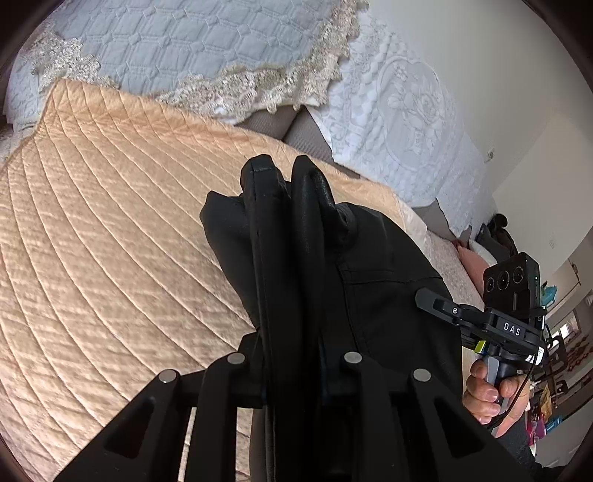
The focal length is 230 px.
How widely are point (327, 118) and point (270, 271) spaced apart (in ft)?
1.62

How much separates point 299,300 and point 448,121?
0.91 metres

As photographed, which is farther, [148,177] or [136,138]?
[136,138]

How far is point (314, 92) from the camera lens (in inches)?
15.45

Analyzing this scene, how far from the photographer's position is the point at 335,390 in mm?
66

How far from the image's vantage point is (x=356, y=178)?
570 mm

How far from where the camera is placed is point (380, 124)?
0.50m

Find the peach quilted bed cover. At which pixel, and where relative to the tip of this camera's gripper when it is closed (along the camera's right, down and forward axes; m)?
[111, 223], offset (-0.181, -0.066, 0.041)

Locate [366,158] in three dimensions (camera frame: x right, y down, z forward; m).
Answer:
(0.196, -0.257, 0.546)

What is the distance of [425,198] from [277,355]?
89.5 centimetres

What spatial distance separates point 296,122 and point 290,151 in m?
0.09

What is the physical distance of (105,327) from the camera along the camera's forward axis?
4.68 inches

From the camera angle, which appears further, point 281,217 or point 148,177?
point 148,177

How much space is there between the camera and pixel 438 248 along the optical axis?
2.854 ft

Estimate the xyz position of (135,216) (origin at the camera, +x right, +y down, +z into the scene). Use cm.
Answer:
(-16.5, -4.0, 19.4)

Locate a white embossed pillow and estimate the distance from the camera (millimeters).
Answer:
(400, 122), 518 millimeters

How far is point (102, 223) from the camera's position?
16.6 centimetres

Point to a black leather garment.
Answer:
(333, 267)

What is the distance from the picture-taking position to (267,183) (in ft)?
0.35

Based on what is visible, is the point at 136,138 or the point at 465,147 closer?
the point at 136,138
